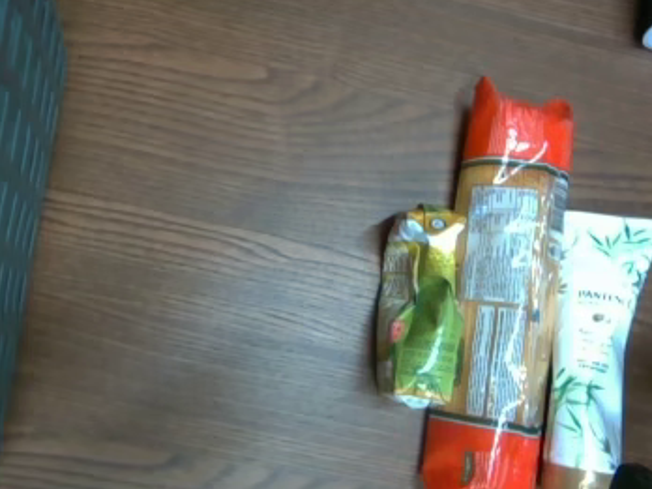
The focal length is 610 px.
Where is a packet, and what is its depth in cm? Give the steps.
Position in the image: (420, 323)
Opposite edges: (418, 407), (421, 207)
Span in pixels = √((421 − 418)² + (407 − 207)²) = 200 px
Real span ≈ 12.8 cm
Distance = focal length × real span / span in pixels = 610 × 12.8 / 200 = 39.0 cm
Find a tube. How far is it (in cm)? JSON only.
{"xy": [613, 242], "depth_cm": 44.1}
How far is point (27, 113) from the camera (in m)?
0.308
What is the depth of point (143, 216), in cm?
43.3
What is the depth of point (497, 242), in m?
0.417
